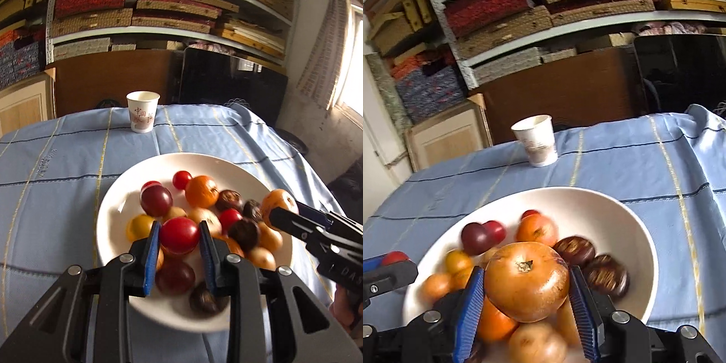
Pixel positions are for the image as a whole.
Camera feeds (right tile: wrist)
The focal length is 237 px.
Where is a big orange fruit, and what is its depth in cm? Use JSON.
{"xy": [528, 285], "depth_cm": 10.7}
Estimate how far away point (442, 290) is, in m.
0.215
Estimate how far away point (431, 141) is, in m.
1.386
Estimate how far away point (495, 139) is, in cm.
133.0
